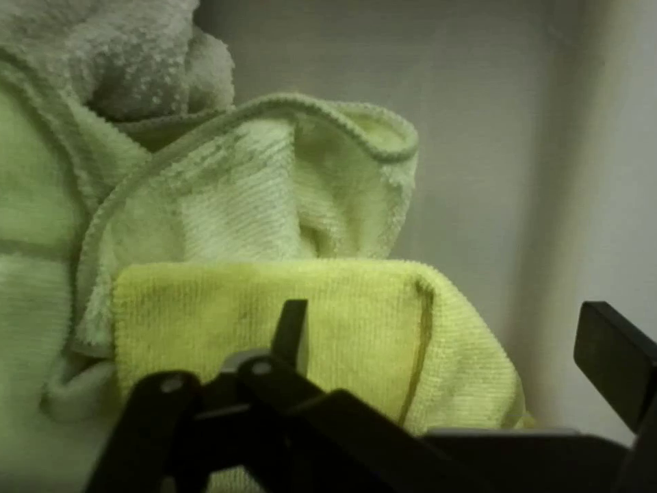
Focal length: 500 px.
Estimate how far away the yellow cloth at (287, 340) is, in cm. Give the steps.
Physical span: about 12.7 cm
Edge pixels: (115, 333), (504, 351)
Span in pixels = sqrt((504 - 115)^2 + (351 - 333)^2) = 389 px
Depth = focal length * physical span / span in pixels = 500 * 12.7 / 389 = 16.3 cm
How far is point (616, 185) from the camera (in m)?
0.207
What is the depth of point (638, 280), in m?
0.222
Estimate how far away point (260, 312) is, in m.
0.159
